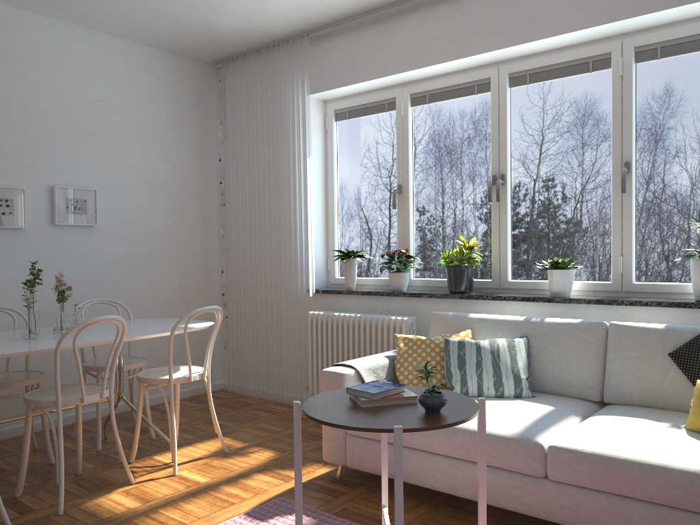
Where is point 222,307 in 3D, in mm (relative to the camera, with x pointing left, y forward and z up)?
(1149, 5462, -308)

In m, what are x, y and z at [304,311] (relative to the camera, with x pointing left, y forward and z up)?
(0.35, 4.71, -0.30)

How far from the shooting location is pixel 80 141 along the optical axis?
4.46 meters

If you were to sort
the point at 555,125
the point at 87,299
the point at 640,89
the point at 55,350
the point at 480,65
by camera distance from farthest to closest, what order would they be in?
the point at 87,299 > the point at 480,65 > the point at 555,125 > the point at 640,89 > the point at 55,350

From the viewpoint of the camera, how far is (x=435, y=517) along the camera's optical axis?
276cm

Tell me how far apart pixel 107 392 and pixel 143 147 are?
240 cm

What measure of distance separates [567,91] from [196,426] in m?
3.32

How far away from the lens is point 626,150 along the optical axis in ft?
11.4

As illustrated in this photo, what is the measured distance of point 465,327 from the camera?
11.6 feet

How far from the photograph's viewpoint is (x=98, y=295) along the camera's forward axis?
4.58 meters

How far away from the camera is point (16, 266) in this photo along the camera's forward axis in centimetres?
412

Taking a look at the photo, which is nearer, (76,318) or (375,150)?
(76,318)

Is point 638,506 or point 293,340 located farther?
point 293,340

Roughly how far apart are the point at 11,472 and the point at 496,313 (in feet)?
9.77

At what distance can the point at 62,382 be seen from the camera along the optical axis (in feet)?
14.3

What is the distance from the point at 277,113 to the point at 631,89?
102 inches

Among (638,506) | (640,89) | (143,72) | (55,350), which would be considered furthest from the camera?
(143,72)

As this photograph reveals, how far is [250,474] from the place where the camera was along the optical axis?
3340 millimetres

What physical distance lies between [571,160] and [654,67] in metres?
0.66

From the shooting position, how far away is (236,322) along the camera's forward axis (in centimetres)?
525

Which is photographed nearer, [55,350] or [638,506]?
[638,506]

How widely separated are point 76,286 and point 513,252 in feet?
10.2

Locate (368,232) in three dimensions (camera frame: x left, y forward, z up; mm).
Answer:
(-146, 4717, 319)
